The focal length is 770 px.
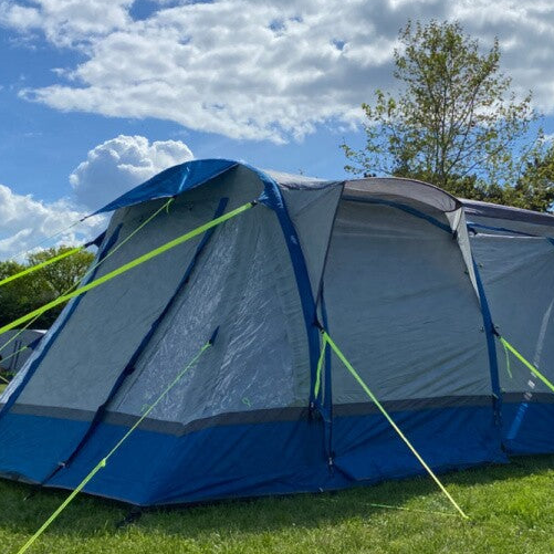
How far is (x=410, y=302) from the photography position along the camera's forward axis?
21.6 feet

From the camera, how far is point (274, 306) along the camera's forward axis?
19.0 feet

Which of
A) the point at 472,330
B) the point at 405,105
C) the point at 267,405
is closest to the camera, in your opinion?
the point at 267,405

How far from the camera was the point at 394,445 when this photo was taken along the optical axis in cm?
608

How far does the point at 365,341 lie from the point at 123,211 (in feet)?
8.61

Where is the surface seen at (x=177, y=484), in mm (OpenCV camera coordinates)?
(-650, 1358, 5020)

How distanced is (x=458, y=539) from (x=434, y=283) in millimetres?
2844

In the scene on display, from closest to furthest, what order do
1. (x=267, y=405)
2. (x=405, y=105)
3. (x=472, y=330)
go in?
(x=267, y=405), (x=472, y=330), (x=405, y=105)

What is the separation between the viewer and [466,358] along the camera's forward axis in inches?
264

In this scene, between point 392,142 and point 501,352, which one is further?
point 392,142

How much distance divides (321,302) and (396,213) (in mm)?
1391

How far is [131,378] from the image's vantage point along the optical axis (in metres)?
5.85

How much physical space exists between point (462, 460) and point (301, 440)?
152cm

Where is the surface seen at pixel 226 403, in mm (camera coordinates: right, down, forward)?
(-355, 881, 5382)

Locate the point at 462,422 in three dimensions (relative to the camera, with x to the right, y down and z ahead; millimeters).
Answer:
(1578, 1240, 6537)

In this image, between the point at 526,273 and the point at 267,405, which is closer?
the point at 267,405

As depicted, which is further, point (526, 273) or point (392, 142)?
point (392, 142)

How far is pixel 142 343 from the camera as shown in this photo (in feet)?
19.4

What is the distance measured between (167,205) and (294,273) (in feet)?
4.56

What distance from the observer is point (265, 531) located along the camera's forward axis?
4.51 metres

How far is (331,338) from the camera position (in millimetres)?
5929

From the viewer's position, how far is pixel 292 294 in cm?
580

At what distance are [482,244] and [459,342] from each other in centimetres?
116
